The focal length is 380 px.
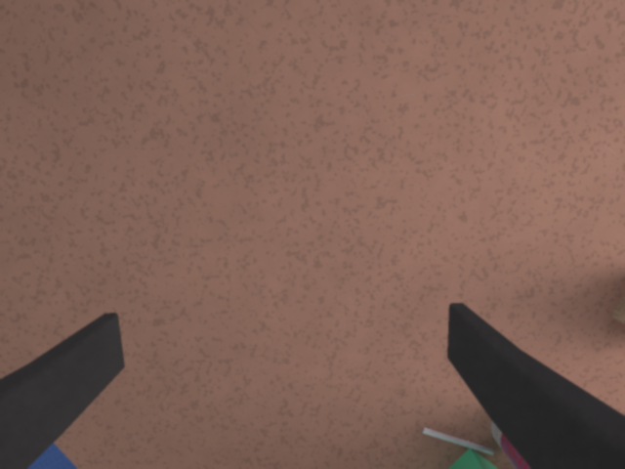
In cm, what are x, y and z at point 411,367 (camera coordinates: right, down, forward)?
(7.5, 10.0, 28.8)

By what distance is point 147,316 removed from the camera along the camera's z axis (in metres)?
0.27

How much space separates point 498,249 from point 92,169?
28.1 cm

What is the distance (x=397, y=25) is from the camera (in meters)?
0.24

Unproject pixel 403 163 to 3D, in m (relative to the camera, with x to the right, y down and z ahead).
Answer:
(0.061, -0.047, 0.255)

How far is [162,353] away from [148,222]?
97 millimetres

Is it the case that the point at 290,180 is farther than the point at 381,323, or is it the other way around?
the point at 381,323

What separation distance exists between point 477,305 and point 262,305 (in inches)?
6.14

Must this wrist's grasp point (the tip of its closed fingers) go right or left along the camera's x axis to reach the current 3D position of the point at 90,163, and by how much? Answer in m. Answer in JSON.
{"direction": "left", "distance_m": 0.136}

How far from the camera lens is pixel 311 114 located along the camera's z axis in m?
0.25

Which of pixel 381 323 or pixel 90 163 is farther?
pixel 381 323

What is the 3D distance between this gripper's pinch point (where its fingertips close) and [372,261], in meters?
0.16

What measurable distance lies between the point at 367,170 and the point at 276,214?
68 millimetres

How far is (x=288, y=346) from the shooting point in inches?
11.06

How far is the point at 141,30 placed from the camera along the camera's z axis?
233mm

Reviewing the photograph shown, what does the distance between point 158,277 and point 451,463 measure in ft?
0.89

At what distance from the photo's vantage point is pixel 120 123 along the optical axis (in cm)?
24.4

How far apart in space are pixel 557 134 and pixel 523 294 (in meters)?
0.11

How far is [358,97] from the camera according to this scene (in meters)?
0.24

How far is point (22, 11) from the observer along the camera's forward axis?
22.8cm

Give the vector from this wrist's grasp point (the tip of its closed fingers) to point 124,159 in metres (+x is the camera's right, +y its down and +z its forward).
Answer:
(-0.114, -0.080, 0.132)

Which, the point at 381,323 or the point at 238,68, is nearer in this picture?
the point at 238,68

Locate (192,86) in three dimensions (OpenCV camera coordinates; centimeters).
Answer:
(-7.5, -9.3, 24.0)

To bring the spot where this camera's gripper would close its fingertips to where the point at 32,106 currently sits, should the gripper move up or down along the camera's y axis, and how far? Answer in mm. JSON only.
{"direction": "up", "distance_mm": 111}

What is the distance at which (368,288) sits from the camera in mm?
273
